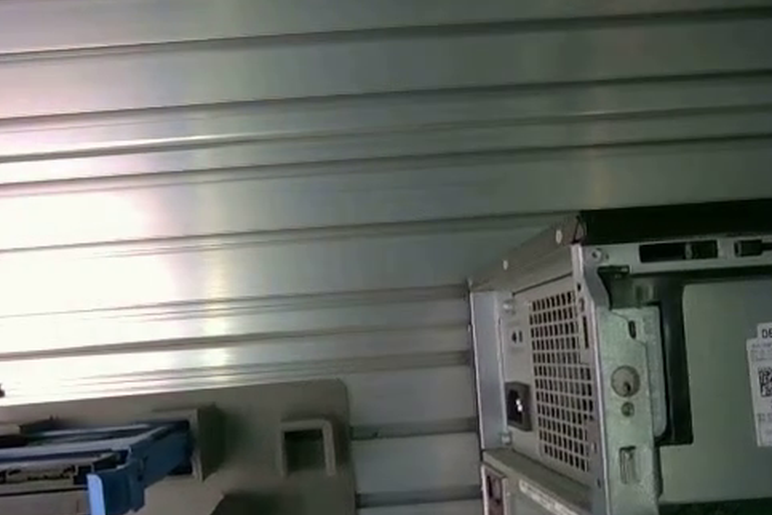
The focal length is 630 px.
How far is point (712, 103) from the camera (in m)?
0.38
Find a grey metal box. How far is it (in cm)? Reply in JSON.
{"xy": [760, 456], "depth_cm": 21.8}
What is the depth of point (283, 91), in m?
0.38
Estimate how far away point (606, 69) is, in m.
0.38
